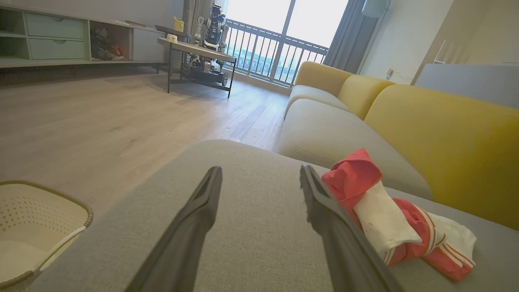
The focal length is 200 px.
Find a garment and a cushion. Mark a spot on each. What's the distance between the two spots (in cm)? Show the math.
Garment: at (410, 233), depth ≈ 24.8 cm
Cushion: at (325, 132), depth ≈ 88.2 cm
Offset in the image plane ≈ 18.3 cm
Depth offset = 88.2 − 24.8 = 63.4 cm
Straight-line distance = √(offset in the image plane² + depth offset²) = √(18.3² + 63.4²) = 66.0 cm
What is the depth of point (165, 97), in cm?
167.1
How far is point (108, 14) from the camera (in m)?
1.744
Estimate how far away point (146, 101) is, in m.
1.502
